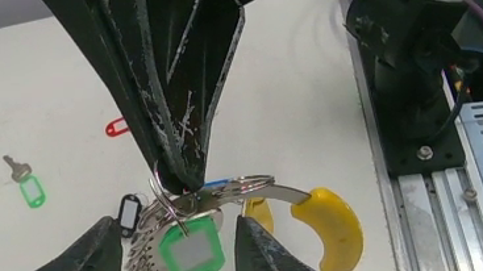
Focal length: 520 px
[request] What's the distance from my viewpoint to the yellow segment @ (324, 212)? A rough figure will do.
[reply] Roughly 193 mm from the viewpoint.
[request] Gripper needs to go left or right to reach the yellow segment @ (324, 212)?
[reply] Confirmed: right.
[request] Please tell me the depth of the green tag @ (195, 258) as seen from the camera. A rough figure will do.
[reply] 189 mm from the camera.
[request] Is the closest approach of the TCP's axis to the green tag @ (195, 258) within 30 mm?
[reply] No.
